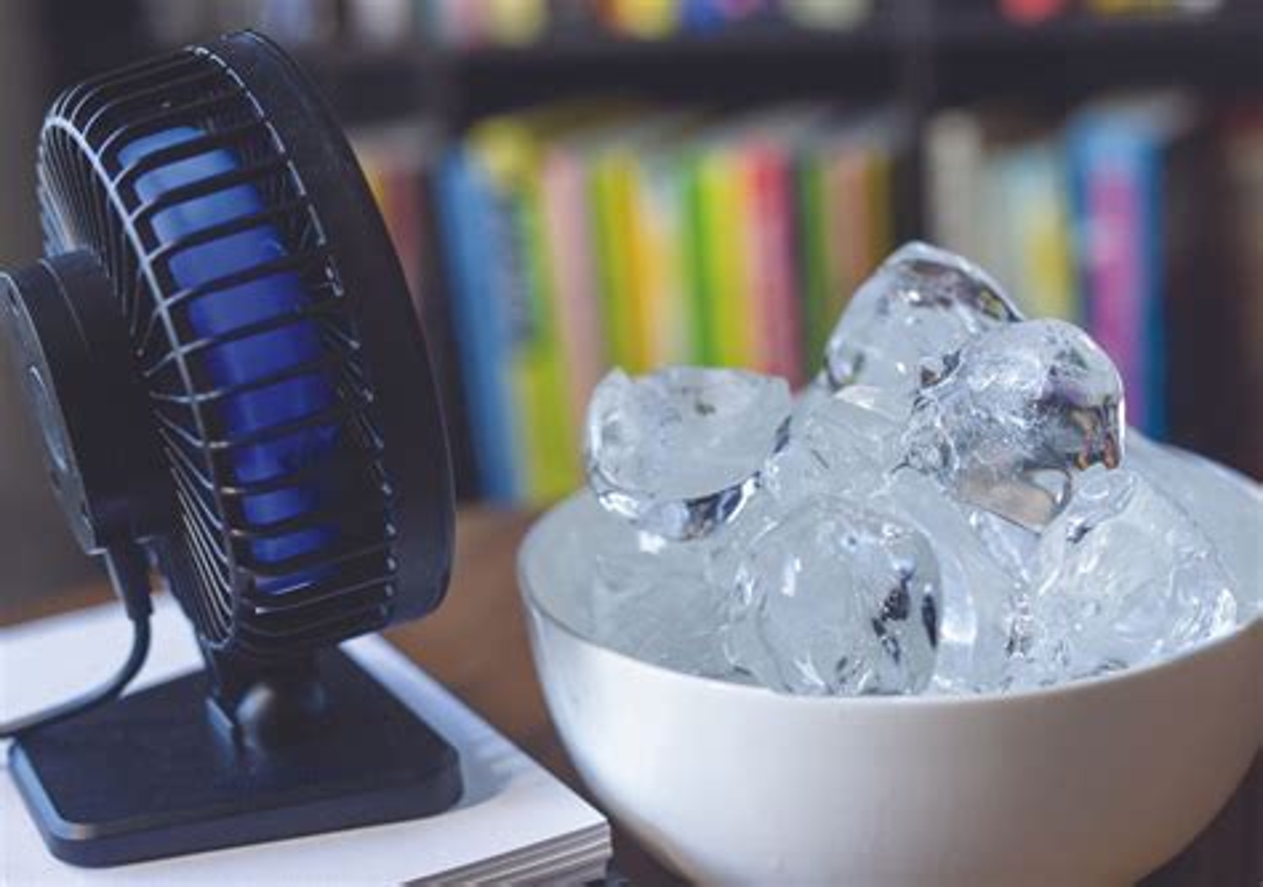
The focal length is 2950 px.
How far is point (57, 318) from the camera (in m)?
0.722
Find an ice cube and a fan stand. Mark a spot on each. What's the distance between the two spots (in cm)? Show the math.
Ice cube: at (1019, 419), depth ≈ 69.8 cm
Fan stand: at (225, 773), depth ≈ 75.1 cm
Gap across the image ≈ 21.5 cm
Depth gap = 75.1 − 69.8 = 5.3 cm
Straight-line distance = √(gap across the image² + depth gap²) = √(21.5² + 5.3²) = 22.1 cm
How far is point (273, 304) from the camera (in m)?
0.703
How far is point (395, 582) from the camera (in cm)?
72.1
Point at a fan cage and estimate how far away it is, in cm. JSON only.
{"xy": [185, 374], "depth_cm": 69.7}
